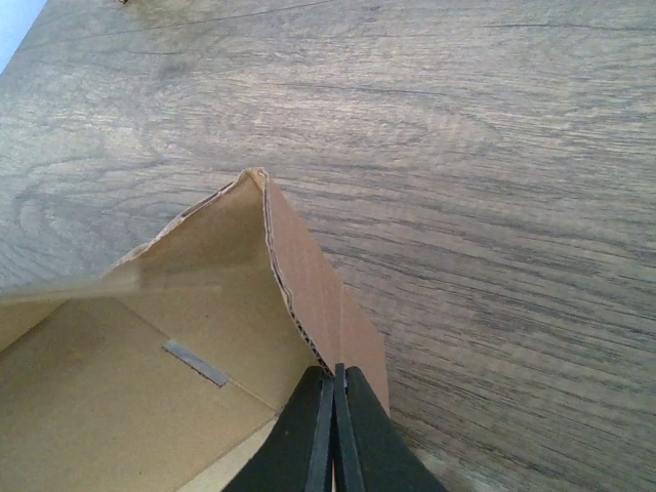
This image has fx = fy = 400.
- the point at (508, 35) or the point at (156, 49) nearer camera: the point at (508, 35)
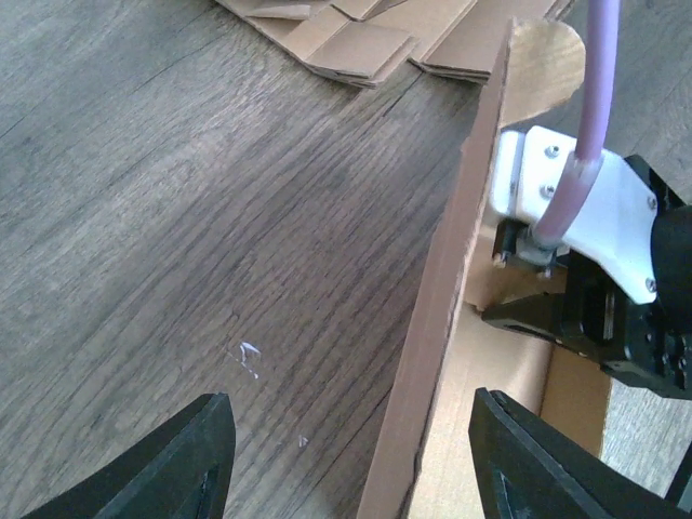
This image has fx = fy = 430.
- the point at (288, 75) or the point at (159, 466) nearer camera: the point at (159, 466)
